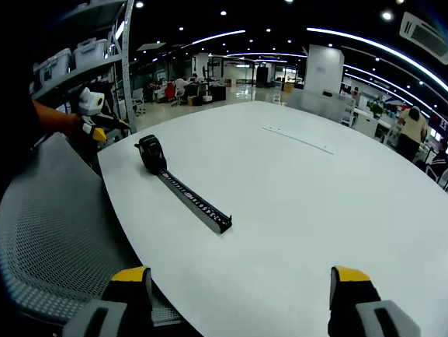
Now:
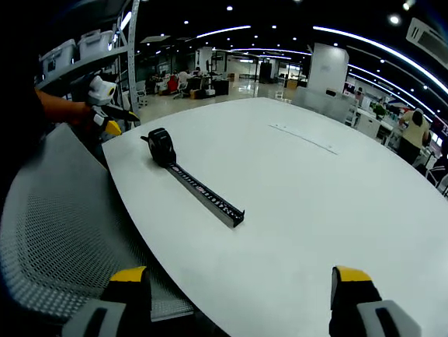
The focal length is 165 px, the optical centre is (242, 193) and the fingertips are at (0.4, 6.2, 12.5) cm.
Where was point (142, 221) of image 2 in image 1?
[132, 230]
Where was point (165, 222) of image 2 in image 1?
[154, 230]
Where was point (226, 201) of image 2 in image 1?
[213, 207]
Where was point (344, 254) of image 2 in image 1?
[341, 253]
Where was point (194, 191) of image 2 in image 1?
[182, 198]
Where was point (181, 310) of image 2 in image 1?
[169, 318]
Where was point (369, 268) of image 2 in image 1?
[369, 268]
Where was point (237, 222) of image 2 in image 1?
[224, 228]
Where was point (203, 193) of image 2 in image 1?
[190, 199]
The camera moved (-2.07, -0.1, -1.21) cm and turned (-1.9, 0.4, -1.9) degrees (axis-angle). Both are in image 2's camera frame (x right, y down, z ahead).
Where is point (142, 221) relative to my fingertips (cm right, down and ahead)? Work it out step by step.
Match in image 1: (132, 230)
Lens distortion: too large to triangulate
Estimated depth ~ 25.0 cm
Right of the camera ~ -17.6 cm
Down from the camera ~ 5.0 cm
Offset = (right, down, depth) - fingertips = (-17.6, 5.0, 25.0) - (0.4, 6.2, 12.5) = (-18.0, -1.2, 12.5) cm
If I closed now, would that point be between the fingertips? no
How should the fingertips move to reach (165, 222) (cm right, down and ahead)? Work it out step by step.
Match in image 1: (154, 230)
Lens distortion: too large to triangulate
Estimated depth ~ 25.6 cm
Right of the camera ~ -13.0 cm
Down from the camera ~ 5.0 cm
Offset = (right, down, depth) - fingertips = (-13.0, 5.0, 25.6) - (0.4, 6.2, 12.5) = (-13.4, -1.2, 13.1) cm
If I closed now, would that point be between the fingertips? no
